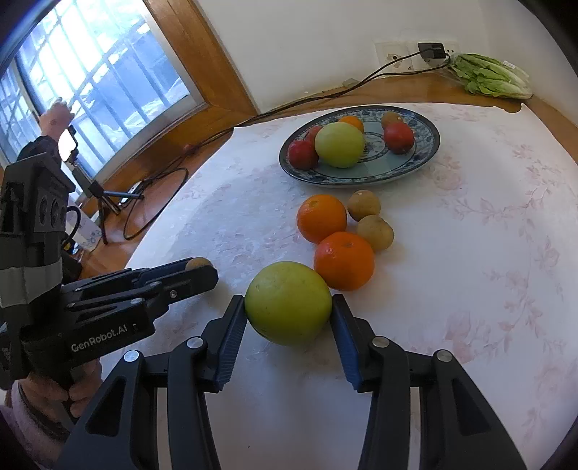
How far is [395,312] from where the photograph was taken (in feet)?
0.375

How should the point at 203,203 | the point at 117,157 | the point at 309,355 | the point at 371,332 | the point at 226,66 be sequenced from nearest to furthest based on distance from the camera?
the point at 371,332 < the point at 309,355 < the point at 203,203 < the point at 226,66 < the point at 117,157

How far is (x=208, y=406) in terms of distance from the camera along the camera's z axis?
0.373 ft

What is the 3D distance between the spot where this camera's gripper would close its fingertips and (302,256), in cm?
4.5

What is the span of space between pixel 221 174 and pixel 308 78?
340mm

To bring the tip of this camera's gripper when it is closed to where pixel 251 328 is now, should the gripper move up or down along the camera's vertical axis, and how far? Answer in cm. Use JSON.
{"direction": "down", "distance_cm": 2.1}

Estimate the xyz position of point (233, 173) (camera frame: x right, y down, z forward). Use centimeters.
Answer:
(-7.9, -9.8, 29.7)

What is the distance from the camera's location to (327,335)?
0.122 m

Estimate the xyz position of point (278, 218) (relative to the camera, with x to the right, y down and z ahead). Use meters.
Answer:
(-0.010, -0.022, 0.201)

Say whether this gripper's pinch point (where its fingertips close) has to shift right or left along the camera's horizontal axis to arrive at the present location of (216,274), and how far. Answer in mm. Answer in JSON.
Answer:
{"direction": "left", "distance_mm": 55}

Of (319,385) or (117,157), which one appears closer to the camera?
(319,385)

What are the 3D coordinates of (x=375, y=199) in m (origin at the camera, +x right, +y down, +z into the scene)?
(0.061, -0.031, 0.147)

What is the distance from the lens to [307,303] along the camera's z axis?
0.101 m

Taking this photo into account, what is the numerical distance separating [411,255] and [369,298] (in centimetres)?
4.1

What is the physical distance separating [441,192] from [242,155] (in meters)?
0.284

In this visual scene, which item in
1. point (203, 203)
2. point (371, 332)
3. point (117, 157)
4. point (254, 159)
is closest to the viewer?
point (371, 332)

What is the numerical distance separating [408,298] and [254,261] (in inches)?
4.66

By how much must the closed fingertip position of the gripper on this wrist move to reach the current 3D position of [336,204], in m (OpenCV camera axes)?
(0.030, -0.062, 0.018)

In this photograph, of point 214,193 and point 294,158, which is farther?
point 214,193

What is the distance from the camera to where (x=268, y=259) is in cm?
17.5

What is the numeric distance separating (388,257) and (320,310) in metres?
0.065

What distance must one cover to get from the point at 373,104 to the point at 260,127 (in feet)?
0.723

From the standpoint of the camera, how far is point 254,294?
108mm

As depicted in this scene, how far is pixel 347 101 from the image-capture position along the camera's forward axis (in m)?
0.355

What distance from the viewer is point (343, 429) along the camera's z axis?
0.083m

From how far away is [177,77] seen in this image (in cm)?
54.6

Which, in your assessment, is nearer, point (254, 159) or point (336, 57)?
point (254, 159)
